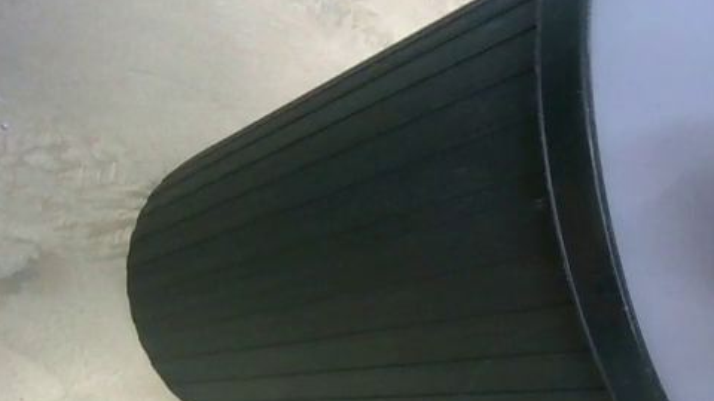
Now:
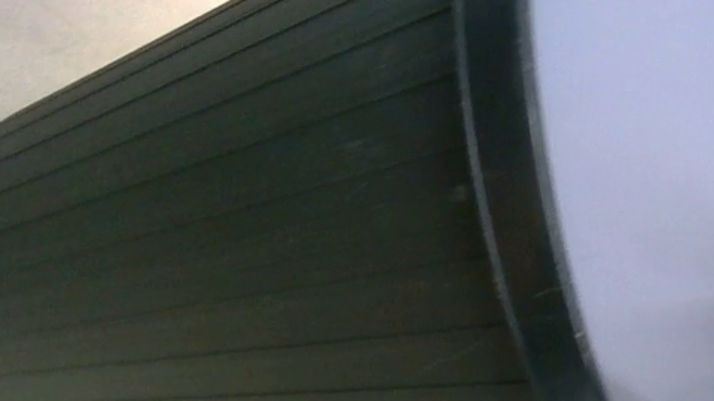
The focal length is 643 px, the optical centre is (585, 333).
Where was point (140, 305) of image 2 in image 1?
[297, 296]
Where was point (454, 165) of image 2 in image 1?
[532, 185]
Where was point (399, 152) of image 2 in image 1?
[492, 176]
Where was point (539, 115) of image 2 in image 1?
[593, 146]
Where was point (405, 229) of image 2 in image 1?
[496, 233]
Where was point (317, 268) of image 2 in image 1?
[430, 264]
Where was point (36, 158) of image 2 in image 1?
[224, 189]
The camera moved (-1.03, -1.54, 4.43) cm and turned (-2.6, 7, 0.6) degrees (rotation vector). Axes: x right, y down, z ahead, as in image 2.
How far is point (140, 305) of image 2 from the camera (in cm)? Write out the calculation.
Match in image 1: (297, 296)
Lens distortion: small
With the camera's turn undone = (297, 296) rotated by (2.6, -7, -0.6) degrees = (195, 267)
Shift in x = 195 - 140 = 55 px
Pixels from centre = 195 - 585 = -390 px
Depth = (focal length * move right - pixels from centre * move ahead) / shift = (643 * (-1.03) - (-390) * 4.43) / 55 = (-662.29 - (-1727.7)) / 55 = 1065.41 / 55 = 19.4 cm
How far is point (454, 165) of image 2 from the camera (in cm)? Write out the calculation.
Match in image 1: (532, 185)
Lens distortion: small
With the camera's turn undone = (532, 185) rotated by (2.6, -7, -0.6) degrees = (449, 152)
Shift in y = 152 - 165 = -13 px
Pixels from centre = 152 - 333 = -181 px
Depth = (focal length * move down - pixels from centre * move ahead) / shift = (643 * (-1.54) - (-181) * 4.43) / (-13) = (-990.22 - (-801.83)) / (-13) = -188.39 / (-13) = 14.5 cm
